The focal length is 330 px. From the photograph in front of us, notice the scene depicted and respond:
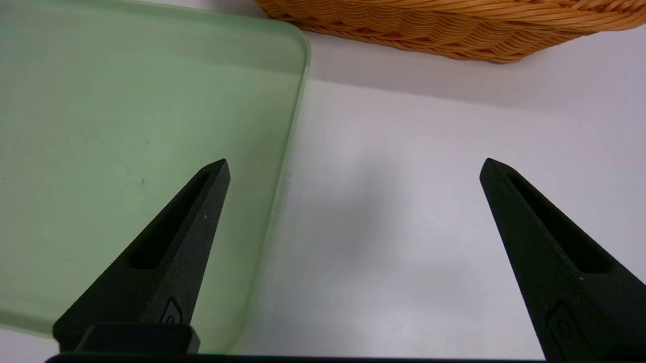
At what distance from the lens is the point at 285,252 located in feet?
0.774

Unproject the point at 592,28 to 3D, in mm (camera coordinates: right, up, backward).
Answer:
(153, 89, -186)

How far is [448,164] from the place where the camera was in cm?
25.1

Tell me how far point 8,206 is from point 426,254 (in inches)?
12.45

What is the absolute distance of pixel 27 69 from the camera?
0.280 m

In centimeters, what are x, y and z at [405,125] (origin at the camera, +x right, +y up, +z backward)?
(6.4, 4.6, -26.1)

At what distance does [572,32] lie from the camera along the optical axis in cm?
19.5

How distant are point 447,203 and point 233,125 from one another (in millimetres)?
176

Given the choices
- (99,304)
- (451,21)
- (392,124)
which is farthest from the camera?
(392,124)

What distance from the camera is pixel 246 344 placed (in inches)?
8.65

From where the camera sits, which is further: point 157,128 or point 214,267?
point 157,128

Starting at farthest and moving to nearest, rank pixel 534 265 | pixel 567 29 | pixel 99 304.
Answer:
pixel 567 29, pixel 534 265, pixel 99 304

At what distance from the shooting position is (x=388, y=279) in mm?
229

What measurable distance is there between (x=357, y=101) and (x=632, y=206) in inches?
8.60

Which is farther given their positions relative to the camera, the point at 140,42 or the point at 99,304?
the point at 140,42

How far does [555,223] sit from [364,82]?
21.1 cm

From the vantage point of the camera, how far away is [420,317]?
22.1cm

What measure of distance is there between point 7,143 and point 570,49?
1.550 feet

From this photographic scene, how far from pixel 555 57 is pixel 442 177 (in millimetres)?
149

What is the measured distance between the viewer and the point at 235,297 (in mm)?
227

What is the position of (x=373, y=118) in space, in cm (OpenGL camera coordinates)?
(3.9, 5.3, -26.3)

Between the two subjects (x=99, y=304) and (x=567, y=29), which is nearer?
(x=99, y=304)

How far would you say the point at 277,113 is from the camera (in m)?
0.264
